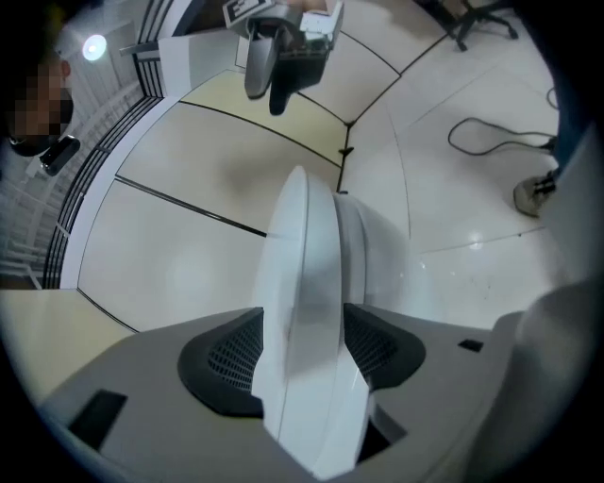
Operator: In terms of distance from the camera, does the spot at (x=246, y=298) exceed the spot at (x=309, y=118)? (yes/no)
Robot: No.
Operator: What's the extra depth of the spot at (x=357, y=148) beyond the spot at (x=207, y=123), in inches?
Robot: 13.6 inches.
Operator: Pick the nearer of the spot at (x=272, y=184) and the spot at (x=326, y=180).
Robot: The spot at (x=272, y=184).
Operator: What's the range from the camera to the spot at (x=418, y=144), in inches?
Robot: 22.5 inches.
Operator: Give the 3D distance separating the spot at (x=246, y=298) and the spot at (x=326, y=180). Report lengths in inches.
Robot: 44.1 inches.
